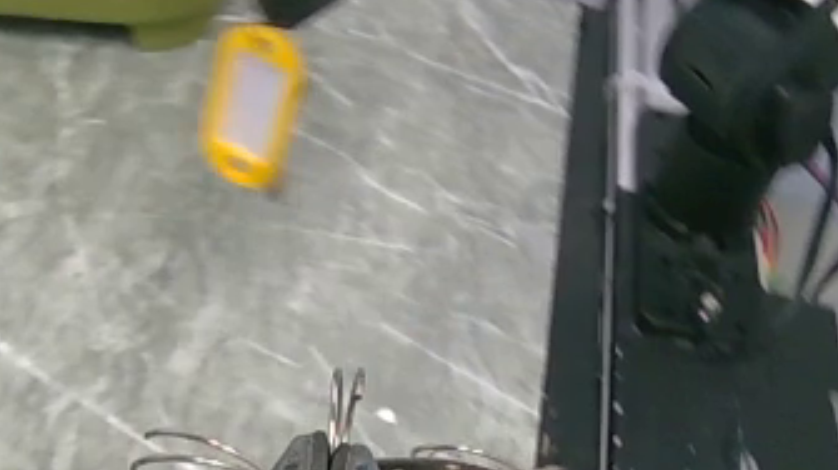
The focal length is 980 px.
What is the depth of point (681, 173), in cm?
54.8
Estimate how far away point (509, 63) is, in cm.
67.8
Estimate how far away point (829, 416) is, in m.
0.495
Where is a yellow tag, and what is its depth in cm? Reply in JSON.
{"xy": [258, 78], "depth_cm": 23.3}
